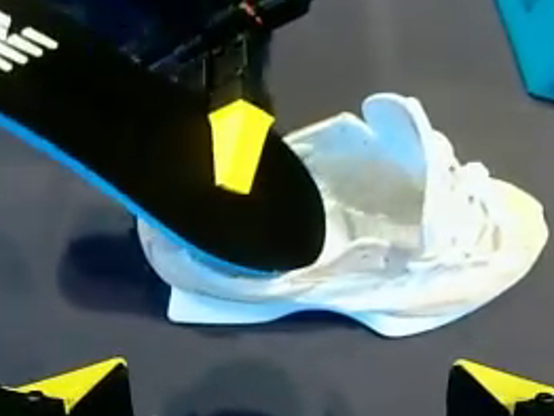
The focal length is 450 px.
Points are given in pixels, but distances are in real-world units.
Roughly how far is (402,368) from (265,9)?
252 millimetres

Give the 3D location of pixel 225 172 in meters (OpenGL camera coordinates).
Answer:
(-0.023, 0.016, -0.198)

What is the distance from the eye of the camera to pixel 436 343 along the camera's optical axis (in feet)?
0.997

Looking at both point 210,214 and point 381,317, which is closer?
point 210,214

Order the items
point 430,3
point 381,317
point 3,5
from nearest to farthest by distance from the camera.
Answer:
1. point 3,5
2. point 381,317
3. point 430,3

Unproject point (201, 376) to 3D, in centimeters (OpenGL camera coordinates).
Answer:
(-5.2, -11.6, -28.7)

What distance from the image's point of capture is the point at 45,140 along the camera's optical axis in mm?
133

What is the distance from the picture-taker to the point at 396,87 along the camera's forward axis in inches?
15.70

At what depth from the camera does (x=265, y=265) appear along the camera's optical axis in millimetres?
205

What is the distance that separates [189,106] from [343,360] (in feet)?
0.665

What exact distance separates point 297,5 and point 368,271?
145 mm

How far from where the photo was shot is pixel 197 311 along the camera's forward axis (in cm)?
29.4

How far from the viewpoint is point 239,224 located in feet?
0.657

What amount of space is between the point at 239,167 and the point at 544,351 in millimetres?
288

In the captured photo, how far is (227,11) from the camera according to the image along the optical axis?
8.37 inches

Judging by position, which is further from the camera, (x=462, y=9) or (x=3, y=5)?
(x=462, y=9)

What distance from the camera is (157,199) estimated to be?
166 millimetres

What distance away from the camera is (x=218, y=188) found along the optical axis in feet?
0.645

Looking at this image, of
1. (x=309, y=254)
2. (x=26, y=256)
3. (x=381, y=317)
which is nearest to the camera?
(x=309, y=254)

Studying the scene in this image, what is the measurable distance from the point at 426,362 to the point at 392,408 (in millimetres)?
43

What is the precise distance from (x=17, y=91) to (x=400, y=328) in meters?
0.272

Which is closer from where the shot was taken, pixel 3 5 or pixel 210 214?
pixel 3 5

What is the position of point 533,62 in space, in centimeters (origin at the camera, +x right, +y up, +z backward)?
(27.1, 15.5, -39.8)
